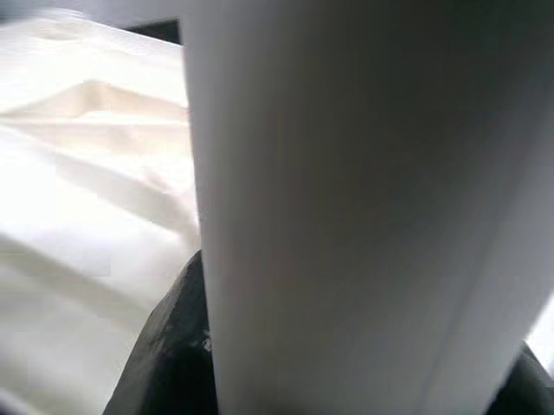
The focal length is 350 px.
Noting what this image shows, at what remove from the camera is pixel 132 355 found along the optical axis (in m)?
0.061

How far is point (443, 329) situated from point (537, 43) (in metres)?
0.046

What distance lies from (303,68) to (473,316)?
0.051 m

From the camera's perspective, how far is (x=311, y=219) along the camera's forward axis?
53mm

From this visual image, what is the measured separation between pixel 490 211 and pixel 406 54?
27mm

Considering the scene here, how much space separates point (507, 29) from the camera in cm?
4.0

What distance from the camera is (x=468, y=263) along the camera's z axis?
0.056 m

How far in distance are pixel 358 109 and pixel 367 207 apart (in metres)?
0.014

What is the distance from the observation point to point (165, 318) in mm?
61

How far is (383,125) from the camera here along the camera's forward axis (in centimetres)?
4.7

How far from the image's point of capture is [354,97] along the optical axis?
0.046 metres

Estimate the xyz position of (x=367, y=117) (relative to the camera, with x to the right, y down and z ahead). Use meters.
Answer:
(0.012, -0.011, 0.046)

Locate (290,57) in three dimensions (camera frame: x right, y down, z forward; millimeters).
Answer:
(2, -19, 46)

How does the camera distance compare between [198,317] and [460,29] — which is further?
[198,317]

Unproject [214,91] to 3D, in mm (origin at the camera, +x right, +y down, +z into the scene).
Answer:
(-9, -17, 53)

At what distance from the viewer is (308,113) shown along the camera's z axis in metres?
0.047

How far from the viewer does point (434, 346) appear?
2.46 inches

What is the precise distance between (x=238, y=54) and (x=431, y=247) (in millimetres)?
40
